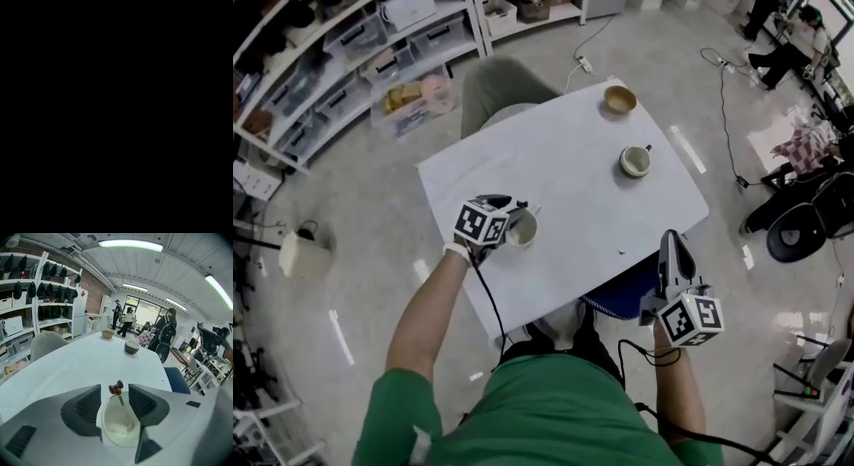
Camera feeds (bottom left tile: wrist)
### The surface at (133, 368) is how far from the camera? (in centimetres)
35.8 cm

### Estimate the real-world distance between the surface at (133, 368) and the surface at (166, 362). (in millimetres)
3379 mm

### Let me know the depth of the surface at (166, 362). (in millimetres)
2804 mm

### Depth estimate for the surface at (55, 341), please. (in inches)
19.8 in

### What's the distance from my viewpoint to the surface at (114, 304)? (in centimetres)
518.3 cm

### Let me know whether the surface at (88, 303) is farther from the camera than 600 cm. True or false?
false

